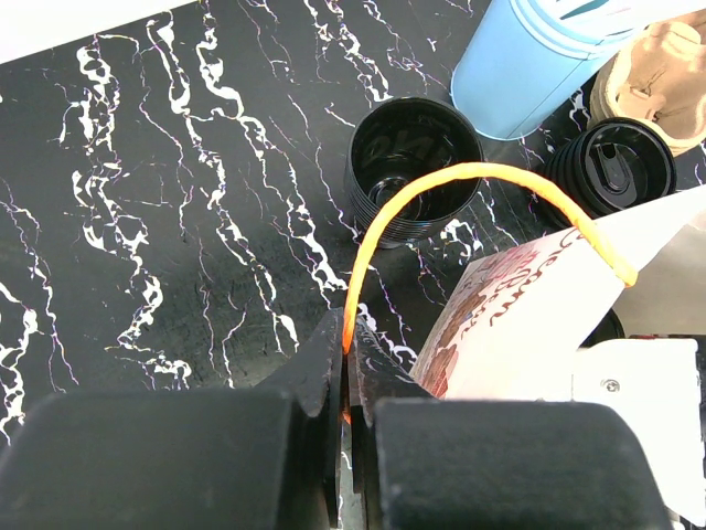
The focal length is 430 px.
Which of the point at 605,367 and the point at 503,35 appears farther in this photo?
the point at 503,35

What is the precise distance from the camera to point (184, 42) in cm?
42.3

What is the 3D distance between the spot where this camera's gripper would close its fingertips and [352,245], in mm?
261

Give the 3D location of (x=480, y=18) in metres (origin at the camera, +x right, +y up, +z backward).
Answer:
(0.134, 0.268, -0.455)

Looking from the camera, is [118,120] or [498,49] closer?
[498,49]

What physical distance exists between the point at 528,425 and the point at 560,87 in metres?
0.380

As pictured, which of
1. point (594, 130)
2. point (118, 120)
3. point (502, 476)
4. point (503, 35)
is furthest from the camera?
point (118, 120)

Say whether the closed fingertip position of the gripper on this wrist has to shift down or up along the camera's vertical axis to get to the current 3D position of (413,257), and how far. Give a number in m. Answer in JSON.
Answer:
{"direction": "up", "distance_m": 0.030}

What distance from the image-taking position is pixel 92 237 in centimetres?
38.8

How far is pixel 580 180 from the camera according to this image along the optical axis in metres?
0.358

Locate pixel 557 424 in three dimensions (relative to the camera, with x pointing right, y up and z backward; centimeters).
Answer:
(1.6, -1.3, -3.4)

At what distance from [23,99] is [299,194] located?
27.5cm

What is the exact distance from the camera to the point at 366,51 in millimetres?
438

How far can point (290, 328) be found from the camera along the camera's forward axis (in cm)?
39.1

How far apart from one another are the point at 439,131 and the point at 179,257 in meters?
0.253

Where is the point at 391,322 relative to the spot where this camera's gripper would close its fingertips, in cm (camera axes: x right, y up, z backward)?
(3.6, -3.1, -25.0)

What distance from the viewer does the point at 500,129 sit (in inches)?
16.43

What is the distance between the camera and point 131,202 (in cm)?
39.6

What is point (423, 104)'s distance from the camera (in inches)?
11.26

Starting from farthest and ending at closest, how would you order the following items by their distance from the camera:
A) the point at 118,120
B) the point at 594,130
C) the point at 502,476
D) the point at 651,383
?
the point at 118,120 → the point at 594,130 → the point at 651,383 → the point at 502,476

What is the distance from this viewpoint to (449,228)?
41.8 centimetres

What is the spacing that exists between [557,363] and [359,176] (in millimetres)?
236

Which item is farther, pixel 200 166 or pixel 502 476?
pixel 200 166

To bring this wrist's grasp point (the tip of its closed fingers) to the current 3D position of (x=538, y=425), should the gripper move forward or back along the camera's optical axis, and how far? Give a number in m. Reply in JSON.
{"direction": "back", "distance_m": 0.115}

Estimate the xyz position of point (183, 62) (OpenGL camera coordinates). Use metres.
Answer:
(-0.169, 0.204, -0.420)

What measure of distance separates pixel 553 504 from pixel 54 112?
50.5 cm

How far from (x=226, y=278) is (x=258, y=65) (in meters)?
0.215
